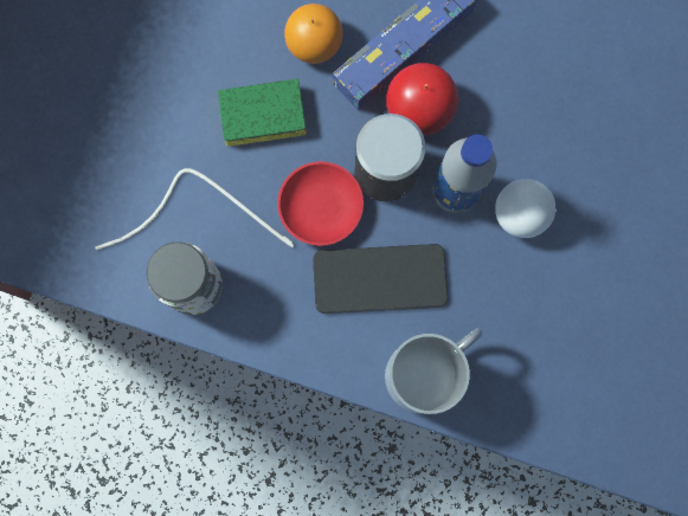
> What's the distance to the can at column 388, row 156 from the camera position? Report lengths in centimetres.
99.5cm
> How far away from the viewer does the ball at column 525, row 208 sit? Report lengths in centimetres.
103.2cm
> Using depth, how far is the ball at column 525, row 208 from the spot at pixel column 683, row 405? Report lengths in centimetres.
28.7cm
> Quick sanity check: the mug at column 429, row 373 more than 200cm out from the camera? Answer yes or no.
No
